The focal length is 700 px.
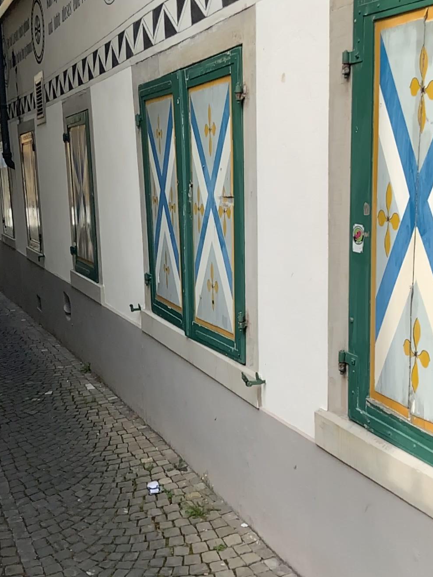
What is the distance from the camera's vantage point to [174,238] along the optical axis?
4201 mm

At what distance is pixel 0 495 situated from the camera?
3939 millimetres

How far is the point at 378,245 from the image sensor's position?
94.8 inches

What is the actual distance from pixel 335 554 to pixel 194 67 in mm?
2481

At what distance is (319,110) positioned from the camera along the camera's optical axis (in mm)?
2617

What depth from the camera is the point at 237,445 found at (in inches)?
144

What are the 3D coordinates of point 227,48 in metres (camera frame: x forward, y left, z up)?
(3.32, -0.05, 1.15)

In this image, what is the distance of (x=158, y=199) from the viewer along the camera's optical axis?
173 inches

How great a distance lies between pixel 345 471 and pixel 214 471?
1398 millimetres

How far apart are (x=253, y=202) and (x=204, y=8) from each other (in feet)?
3.53

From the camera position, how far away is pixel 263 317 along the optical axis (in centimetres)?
328

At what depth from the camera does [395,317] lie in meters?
2.35

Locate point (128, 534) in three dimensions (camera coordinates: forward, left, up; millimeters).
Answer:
(3453, 428, -1201)

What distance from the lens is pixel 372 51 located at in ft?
7.62

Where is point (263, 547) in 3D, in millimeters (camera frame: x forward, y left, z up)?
(3272, -218, -1199)

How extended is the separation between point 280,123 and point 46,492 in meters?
2.43

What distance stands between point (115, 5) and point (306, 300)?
3.11 metres
